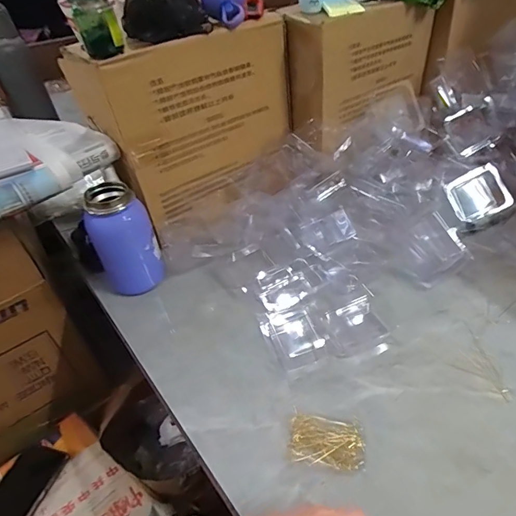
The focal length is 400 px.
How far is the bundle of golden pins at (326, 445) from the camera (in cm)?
39.1
